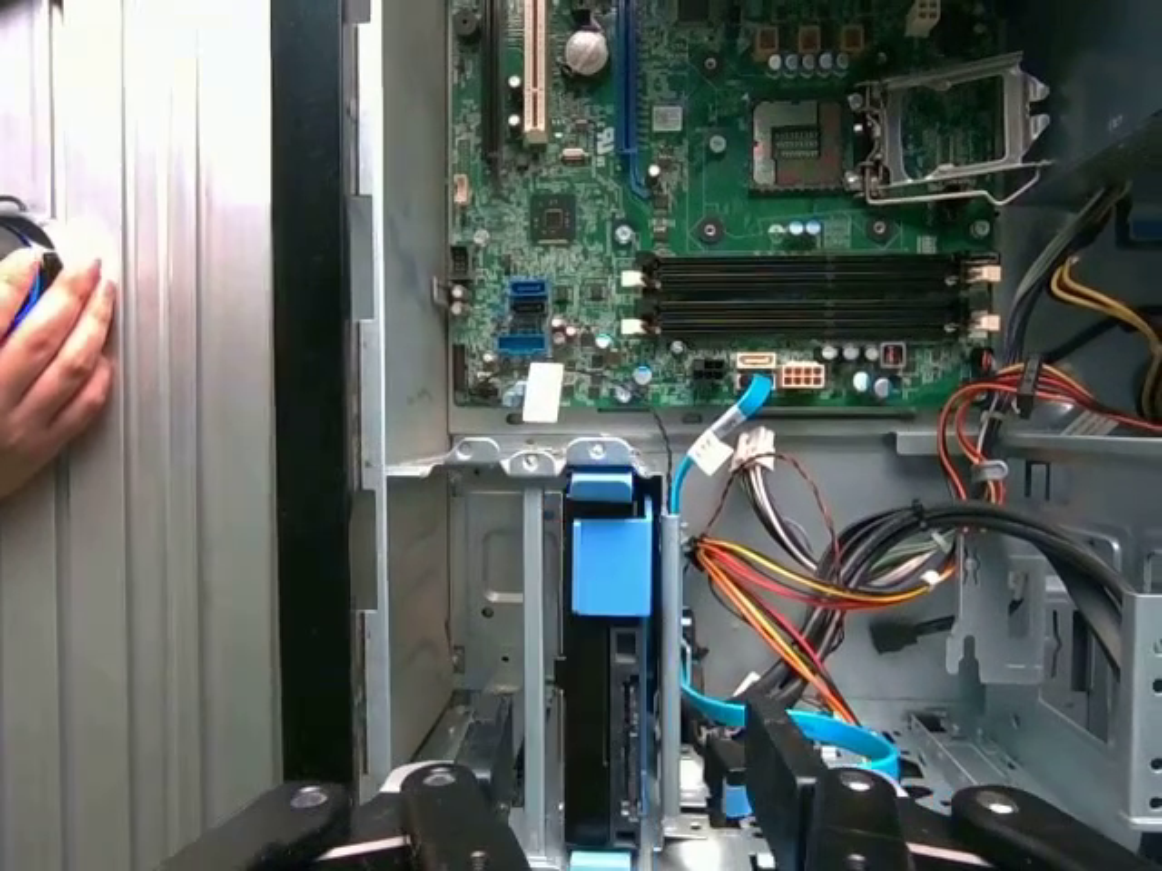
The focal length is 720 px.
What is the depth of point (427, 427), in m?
0.314
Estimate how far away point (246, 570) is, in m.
0.372
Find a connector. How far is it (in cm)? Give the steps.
Location: (805, 372)
Endpoints: (777, 375), (825, 375)
Span in the image = 825 - 777 = 48 px
Actual span: about 2.1 cm
Distance from the camera = focal length * actual span / span in the image = 720 * 2.1 / 48 = 31.5 cm
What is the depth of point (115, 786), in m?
0.380
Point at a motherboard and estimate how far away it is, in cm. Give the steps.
Location: (709, 195)
Endpoints: (451, 206), (995, 206)
Span in the image = 995 - 451 = 544 px
Actual span: about 24.6 cm
Distance from the camera = focal length * actual span / span in the image = 720 * 24.6 / 544 = 32.6 cm
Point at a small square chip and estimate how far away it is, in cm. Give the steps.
Location: (551, 209)
Endpoints: (552, 195), (552, 244)
Span in the image = 244 - 195 = 49 px
Actual span: about 2.3 cm
Distance from the camera = focal length * actual span / span in the image = 720 * 2.3 / 49 = 33.8 cm
